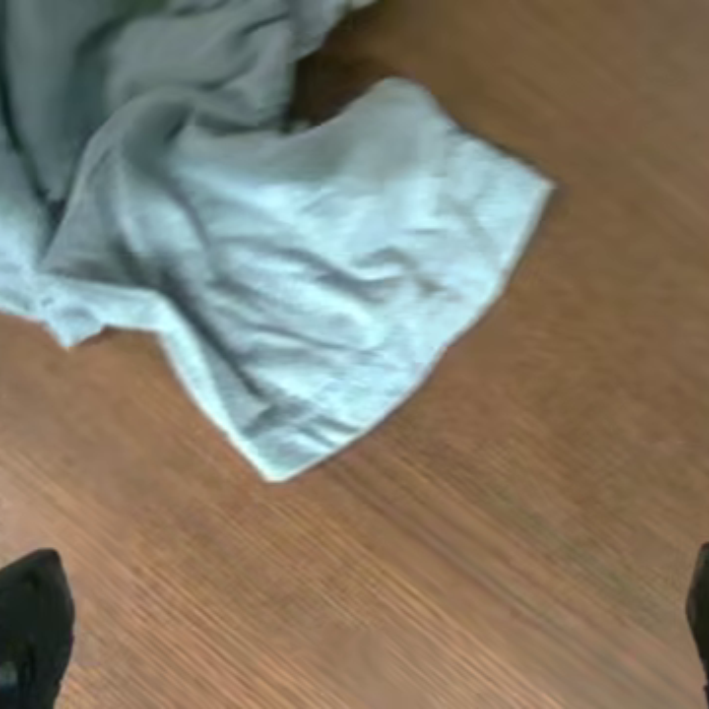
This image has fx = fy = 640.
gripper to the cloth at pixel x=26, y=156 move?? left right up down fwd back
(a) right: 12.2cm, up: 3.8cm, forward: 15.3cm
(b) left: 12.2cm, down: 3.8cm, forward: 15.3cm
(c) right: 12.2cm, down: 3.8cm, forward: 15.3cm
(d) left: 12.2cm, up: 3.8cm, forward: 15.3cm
d
